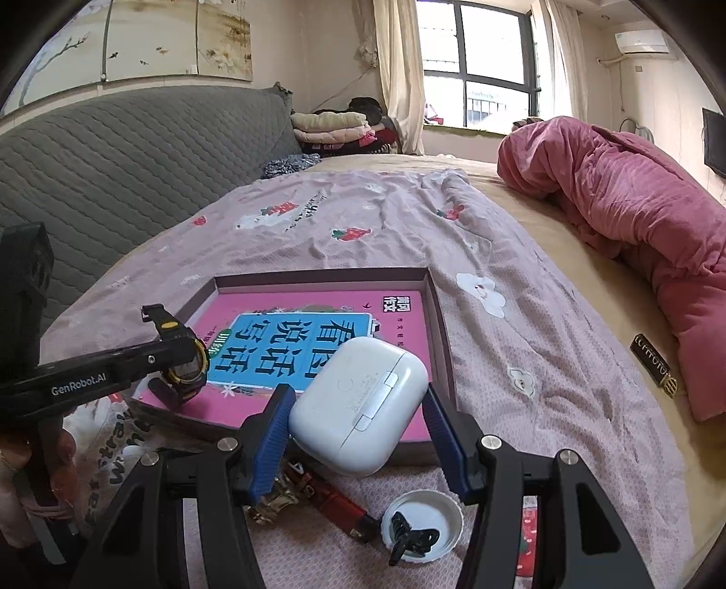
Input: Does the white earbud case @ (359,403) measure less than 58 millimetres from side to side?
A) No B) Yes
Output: B) Yes
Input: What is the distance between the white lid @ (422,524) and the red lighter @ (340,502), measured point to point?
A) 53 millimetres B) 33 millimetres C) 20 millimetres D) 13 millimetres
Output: A) 53 millimetres
